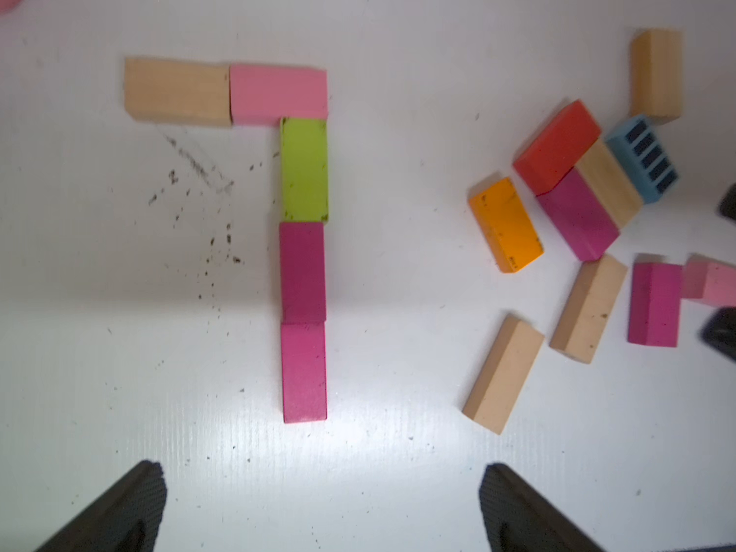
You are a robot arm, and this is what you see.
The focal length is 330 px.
For the lime green block seen at (304, 170), the width is 29 millimetres.
Taking its longest dimension, the pink block seen at (275, 92) measures about 59 millimetres.
In the real world, the longest dimension of the wooden block seen at (517, 346) is about 74 millimetres.
For the lime green block seen at (304, 170) versus the wood block seen at (576, 339), the deeper object is the wood block.
In real life, the wood block seen at (576, 339) is about 76 millimetres long.
